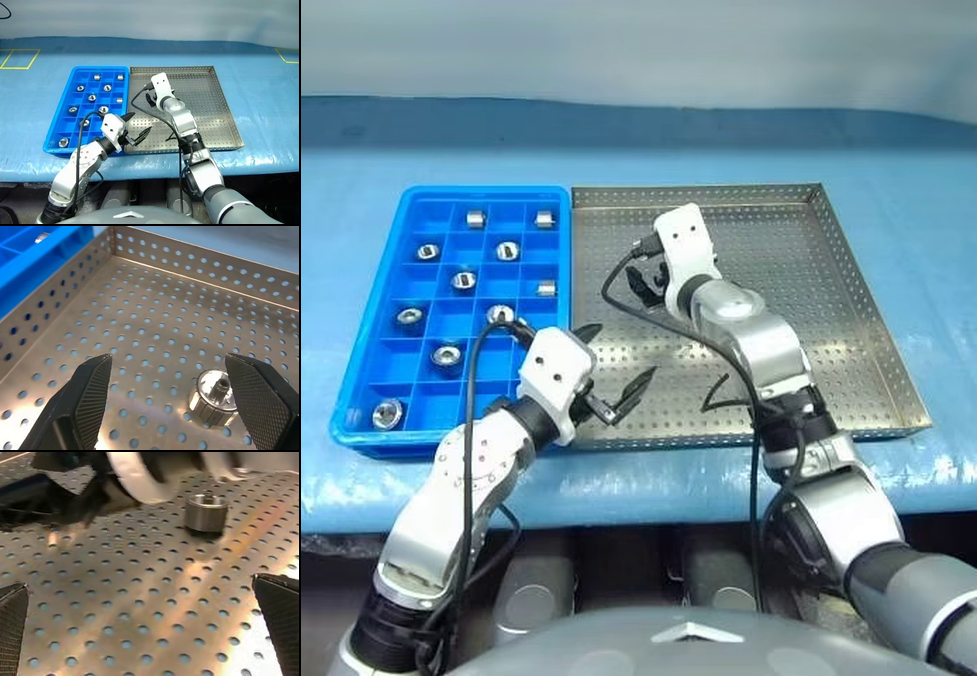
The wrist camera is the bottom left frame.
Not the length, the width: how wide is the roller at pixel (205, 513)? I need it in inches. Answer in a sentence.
Measured across, the roller at pixel (205, 513) comes to 1.4in.
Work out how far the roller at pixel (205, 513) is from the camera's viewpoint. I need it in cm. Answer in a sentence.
From where the picture was taken, the roller at pixel (205, 513) is about 28.6cm away.
